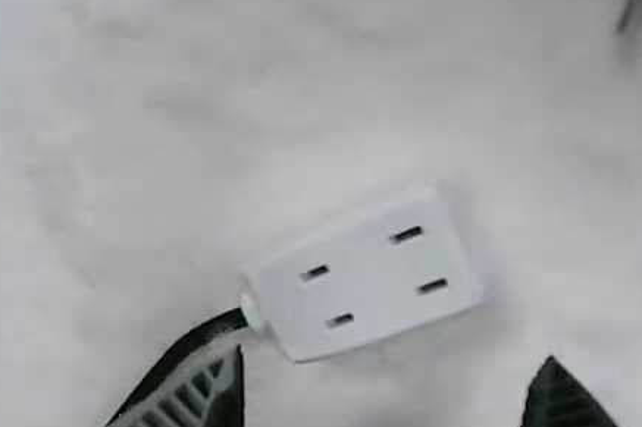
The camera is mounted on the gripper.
Q1. Looking at the picture, what's the actual width of the white outlet socket? In inches, please. Digits only.
A1. 1.1

Q2. Give me the depth of the white outlet socket. In inches, please. Digits only.
A2. 5.5

